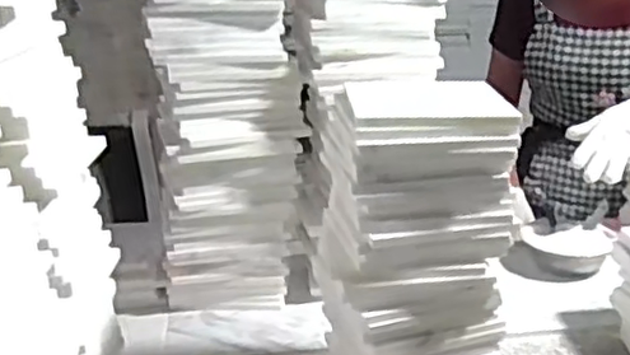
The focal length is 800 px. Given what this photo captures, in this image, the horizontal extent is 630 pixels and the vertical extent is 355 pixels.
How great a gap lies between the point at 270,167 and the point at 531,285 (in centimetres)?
42.3

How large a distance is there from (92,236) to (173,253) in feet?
1.019

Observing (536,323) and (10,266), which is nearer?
(10,266)

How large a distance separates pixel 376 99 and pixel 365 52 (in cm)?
22.0

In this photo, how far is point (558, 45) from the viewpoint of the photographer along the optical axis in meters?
1.484

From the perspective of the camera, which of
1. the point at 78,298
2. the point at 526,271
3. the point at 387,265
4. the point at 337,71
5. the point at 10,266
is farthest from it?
the point at 526,271

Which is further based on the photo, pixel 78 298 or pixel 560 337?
pixel 560 337

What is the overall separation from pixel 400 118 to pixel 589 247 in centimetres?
57.8

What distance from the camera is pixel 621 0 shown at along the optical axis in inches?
55.28

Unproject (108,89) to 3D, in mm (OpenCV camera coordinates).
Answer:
(-470, -198, 1973)

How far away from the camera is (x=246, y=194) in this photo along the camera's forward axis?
1039mm

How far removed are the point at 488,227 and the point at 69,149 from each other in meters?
0.383

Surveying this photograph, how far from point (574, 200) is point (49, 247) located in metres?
1.095

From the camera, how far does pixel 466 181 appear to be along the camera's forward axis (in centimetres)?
73.9

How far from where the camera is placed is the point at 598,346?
3.221 feet

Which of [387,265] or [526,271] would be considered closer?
[387,265]

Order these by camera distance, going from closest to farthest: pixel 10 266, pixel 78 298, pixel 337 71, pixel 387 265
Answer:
pixel 10 266, pixel 78 298, pixel 387 265, pixel 337 71

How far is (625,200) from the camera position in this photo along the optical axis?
1.354 meters

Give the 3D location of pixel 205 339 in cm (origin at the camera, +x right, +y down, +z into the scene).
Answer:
(-13.8, 20.8, 103.3)

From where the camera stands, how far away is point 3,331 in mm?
515

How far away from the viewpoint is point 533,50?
1.513 m

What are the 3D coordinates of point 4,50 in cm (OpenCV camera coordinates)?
(-21.8, -8.8, 61.7)

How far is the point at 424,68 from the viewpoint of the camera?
1.004 metres
